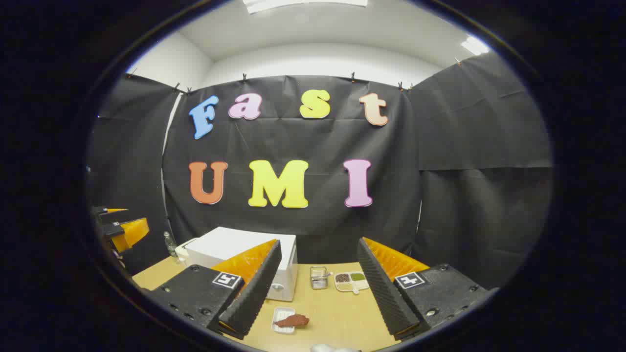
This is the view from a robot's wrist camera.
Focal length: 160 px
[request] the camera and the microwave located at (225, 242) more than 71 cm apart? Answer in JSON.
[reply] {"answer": false}
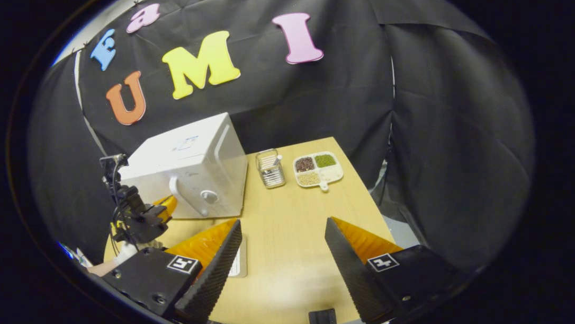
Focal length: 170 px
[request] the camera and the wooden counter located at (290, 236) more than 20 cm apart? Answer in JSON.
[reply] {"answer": true}
